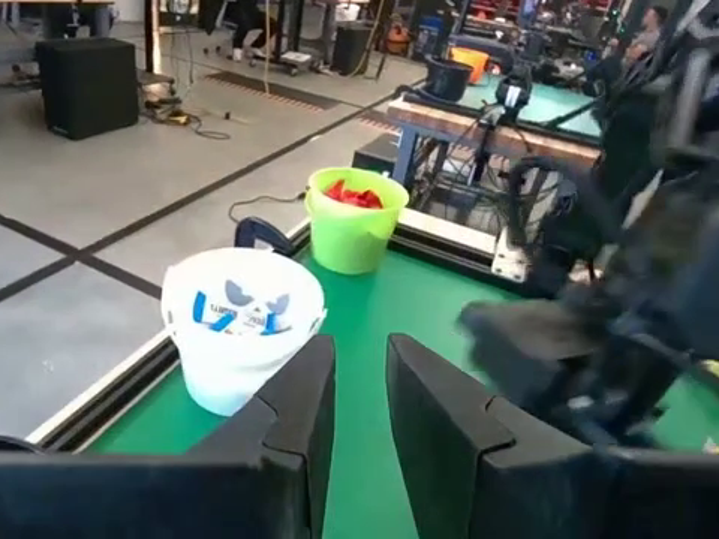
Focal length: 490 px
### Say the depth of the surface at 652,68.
Close to 16.2 in.

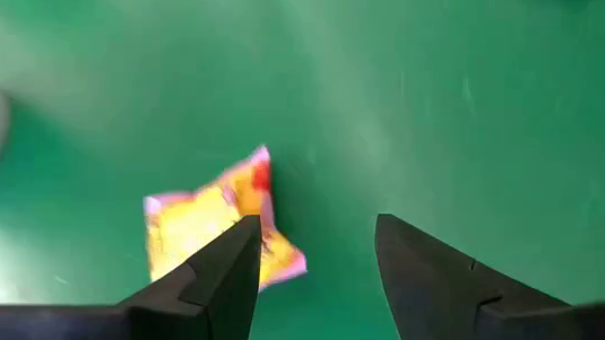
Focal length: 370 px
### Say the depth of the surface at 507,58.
Close to 7.3 in.

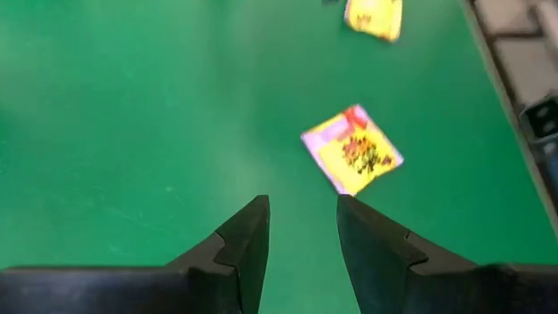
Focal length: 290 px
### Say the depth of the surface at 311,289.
Close to 10.1 in.

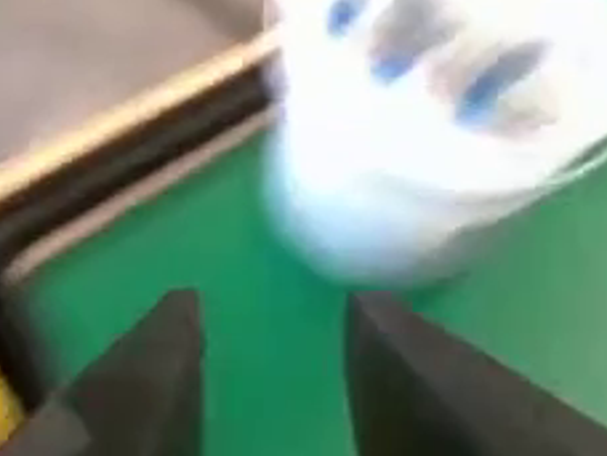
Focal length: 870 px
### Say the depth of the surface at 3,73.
Close to 63.1 in.

